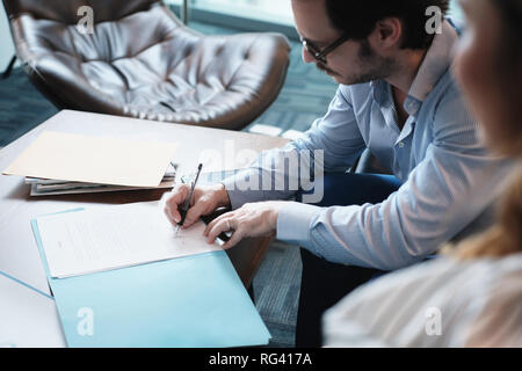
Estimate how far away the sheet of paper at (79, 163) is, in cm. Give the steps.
Edge pixels: (20, 153), (169, 165)
Actual size: about 30.2 cm
Size in the image = sqrt((169 - 20)^2 + (165 - 153)^2) = 149 px
Focal length: about 530 px
Distance from the camera = focal length * actual size / size in the image = 530 * 30.2 / 149 = 107.4 cm
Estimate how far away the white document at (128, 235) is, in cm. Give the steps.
Edge pixels: (43, 252), (204, 223)
Actual size: about 26.6 cm
Size in the image = sqrt((204 - 43)^2 + (252 - 223)^2) = 164 px
Distance from the camera = focal length * actual size / size in the image = 530 * 26.6 / 164 = 86.0 cm
